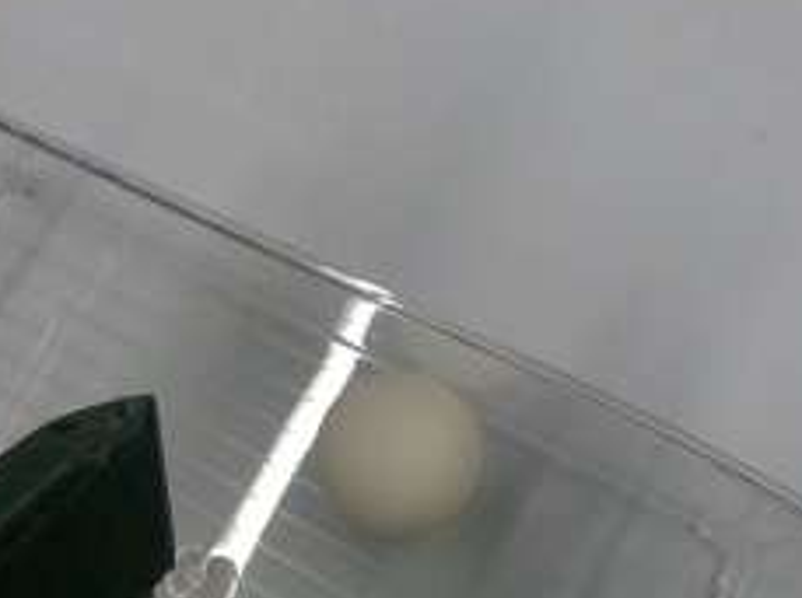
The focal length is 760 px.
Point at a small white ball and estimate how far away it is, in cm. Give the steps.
Location: (397, 449)
Opposite edges: (334, 414), (472, 496)
Apparent span = √((472 - 334)² + (496 - 414)²) = 161 px
Real span ≈ 4.0 cm
Distance from the camera = focal length · real span / apparent span = 760 · 4.0 / 161 = 18.9 cm
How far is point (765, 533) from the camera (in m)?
0.200
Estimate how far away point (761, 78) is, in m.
0.222
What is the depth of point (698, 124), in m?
0.222
